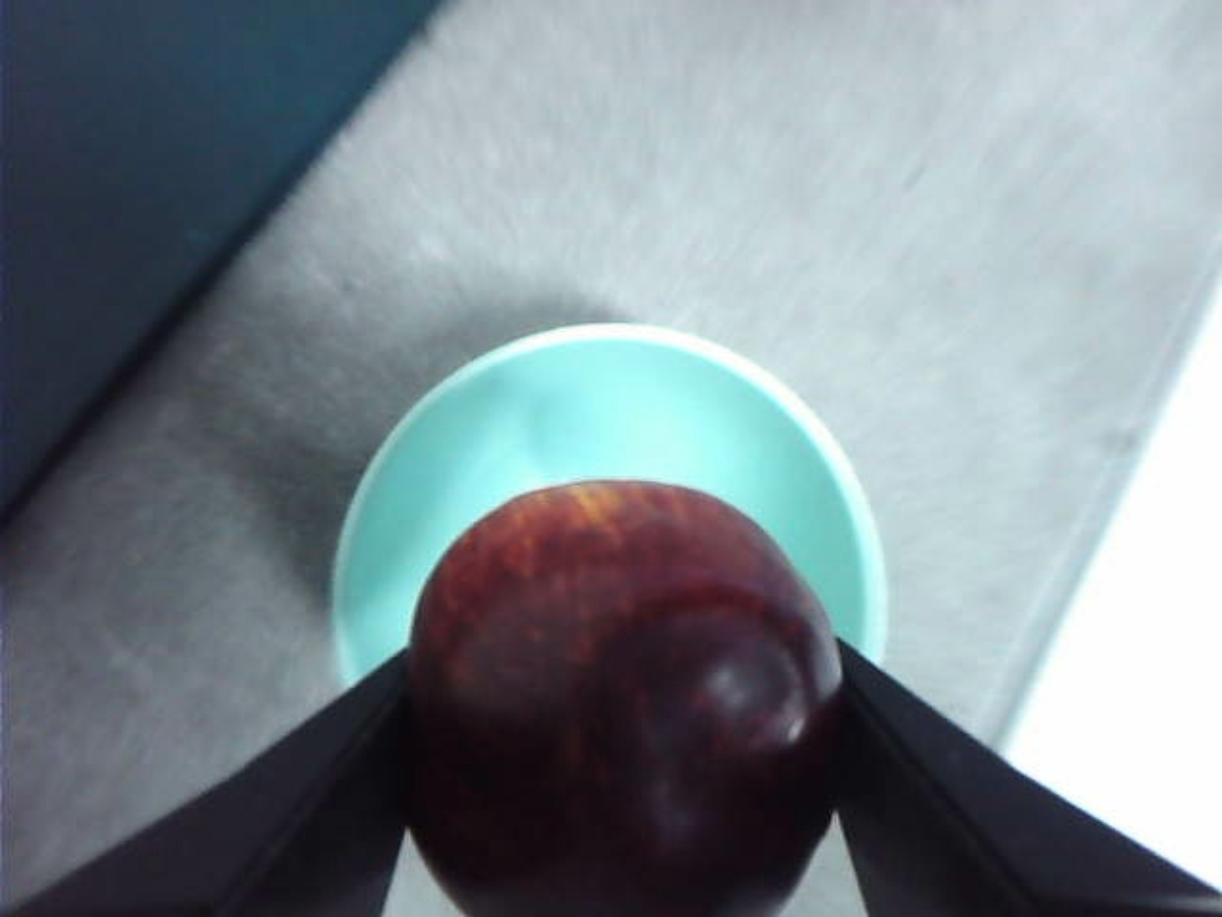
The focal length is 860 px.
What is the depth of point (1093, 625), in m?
0.27
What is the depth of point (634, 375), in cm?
21.7
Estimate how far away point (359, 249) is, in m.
0.24
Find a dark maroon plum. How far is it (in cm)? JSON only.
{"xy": [625, 663], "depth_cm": 9.1}
